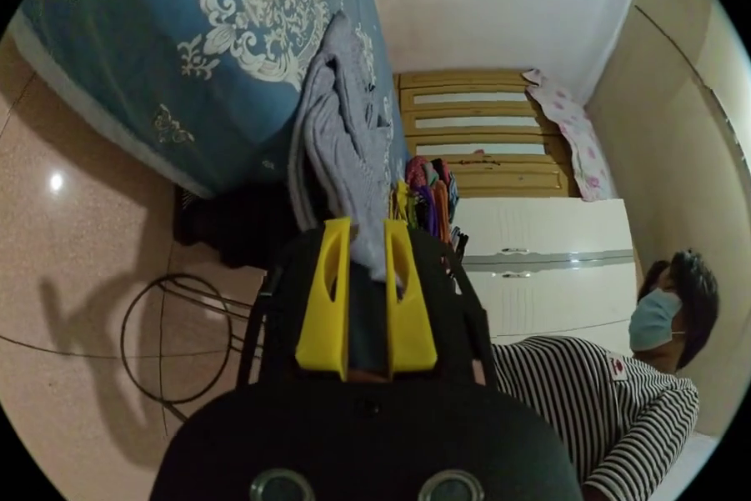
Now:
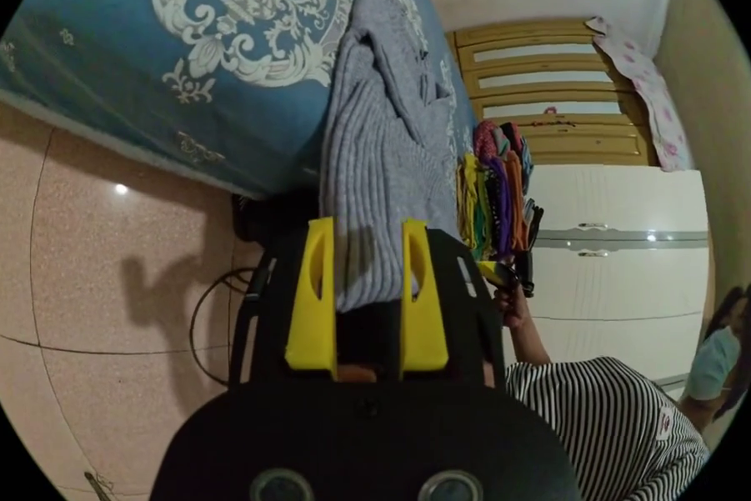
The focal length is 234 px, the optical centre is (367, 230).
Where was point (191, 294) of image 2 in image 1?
[124, 295]
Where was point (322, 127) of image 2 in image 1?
[290, 124]
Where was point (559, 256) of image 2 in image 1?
[483, 278]
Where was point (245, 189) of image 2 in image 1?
[197, 183]
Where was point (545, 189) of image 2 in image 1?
[469, 219]
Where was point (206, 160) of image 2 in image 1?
[172, 141]
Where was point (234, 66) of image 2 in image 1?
[239, 54]
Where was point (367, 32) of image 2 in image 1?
[333, 57]
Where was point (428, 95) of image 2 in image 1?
[372, 122]
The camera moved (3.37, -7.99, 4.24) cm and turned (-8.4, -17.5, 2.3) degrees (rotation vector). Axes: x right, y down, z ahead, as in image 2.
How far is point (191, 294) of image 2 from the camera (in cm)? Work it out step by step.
In image 1: (124, 295)
Lens distortion: too large to triangulate
Depth by eye ≈ 64.4 cm
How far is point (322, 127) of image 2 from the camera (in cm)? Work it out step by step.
In image 1: (290, 124)
Lens distortion: too large to triangulate
Depth by eye ≈ 30.3 cm
